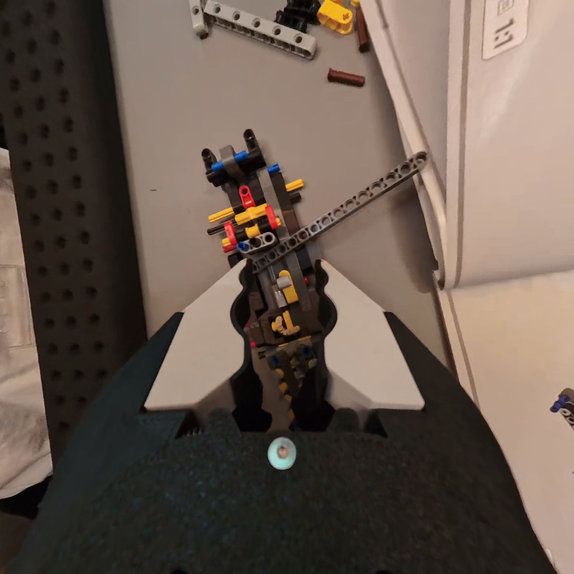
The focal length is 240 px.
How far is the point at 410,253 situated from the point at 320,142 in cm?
9.4

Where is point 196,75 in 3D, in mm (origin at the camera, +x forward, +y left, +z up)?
(179, 67, 157)

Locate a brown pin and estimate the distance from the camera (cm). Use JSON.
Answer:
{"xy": [345, 77], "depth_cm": 15.2}

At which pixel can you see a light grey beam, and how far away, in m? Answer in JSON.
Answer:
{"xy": [257, 28], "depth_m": 0.159}

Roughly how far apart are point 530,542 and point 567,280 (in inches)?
5.94

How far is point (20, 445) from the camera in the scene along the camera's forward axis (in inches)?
9.20

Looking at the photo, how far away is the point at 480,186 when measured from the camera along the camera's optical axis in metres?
0.120

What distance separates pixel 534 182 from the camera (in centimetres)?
11.6

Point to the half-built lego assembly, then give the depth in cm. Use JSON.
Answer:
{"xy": [248, 211], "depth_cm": 15.8}

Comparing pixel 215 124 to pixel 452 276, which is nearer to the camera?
pixel 452 276

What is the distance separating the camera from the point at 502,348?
0.141 metres

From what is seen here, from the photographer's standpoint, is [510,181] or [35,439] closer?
[510,181]

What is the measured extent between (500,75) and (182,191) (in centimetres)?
19.6

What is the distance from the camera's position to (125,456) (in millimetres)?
53

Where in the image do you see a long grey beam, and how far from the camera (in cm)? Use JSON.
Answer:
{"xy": [348, 211], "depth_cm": 14.1}

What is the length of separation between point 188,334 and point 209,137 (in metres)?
0.162

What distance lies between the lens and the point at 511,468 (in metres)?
0.143

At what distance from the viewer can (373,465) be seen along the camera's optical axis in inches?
1.87

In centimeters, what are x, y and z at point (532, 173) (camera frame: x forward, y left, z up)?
(11.6, -11.8, 5.5)

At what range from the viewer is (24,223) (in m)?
0.197
